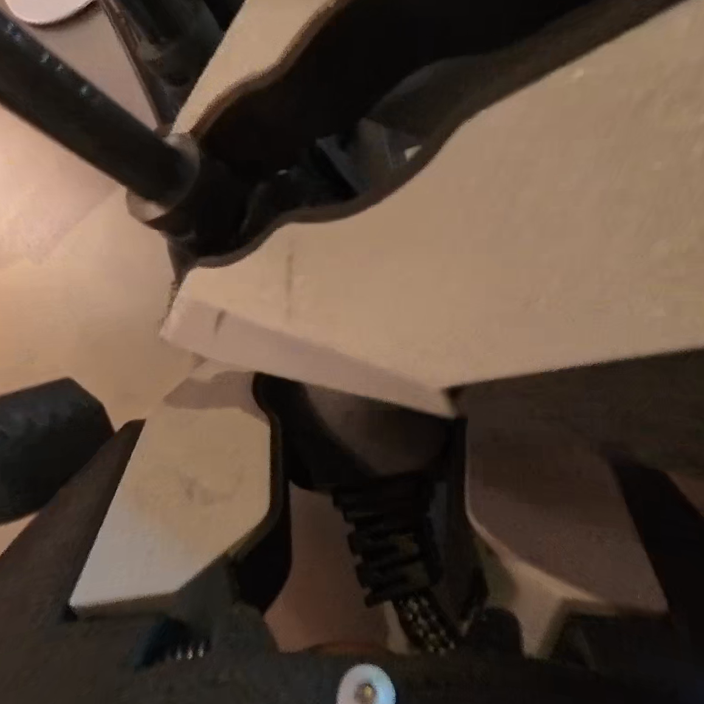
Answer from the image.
Seen from the camera, of the spot at pixel [421, 132] and the spot at pixel [461, 695] the further one is the spot at pixel [421, 132].
Between the spot at pixel [461, 695] and the spot at pixel [350, 419], the distance is 5cm.
Of the spot at pixel [464, 437] and the spot at pixel [142, 571], the more distant from the viewpoint is the spot at pixel [464, 437].
